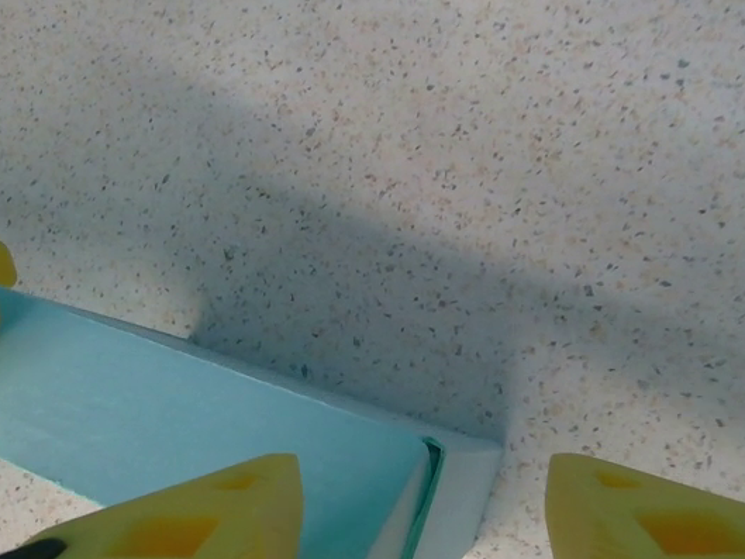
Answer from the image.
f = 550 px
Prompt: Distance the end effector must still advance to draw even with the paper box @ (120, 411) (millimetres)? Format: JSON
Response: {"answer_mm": 36}

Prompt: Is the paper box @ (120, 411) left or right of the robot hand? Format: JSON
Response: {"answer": "left"}

